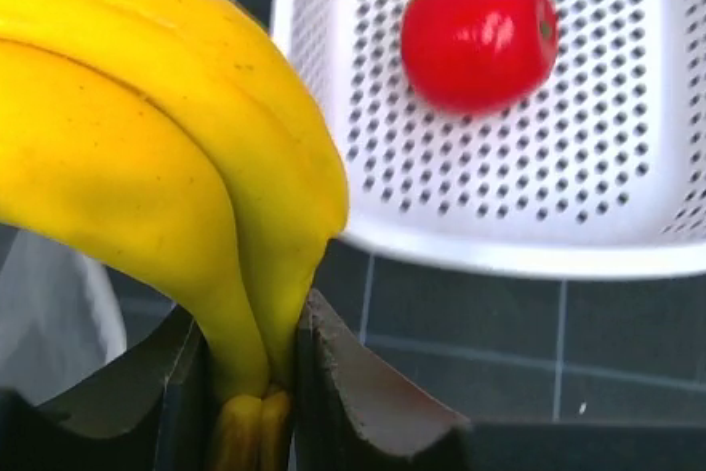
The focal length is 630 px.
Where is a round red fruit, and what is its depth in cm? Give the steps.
Position in the image: (479, 40)
Endpoints: (401, 40), (557, 40)
Size in pixels = 557 − 401 = 156 px
True size ≈ 8.0 cm
Distance = focal length × true size ÷ size in pixels = 630 × 8.0 ÷ 156 = 32.3 cm
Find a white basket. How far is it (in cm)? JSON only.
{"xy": [633, 167], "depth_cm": 34.2}
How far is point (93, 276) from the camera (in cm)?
37.4
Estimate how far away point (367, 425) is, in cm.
7.1
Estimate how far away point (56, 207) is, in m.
0.080
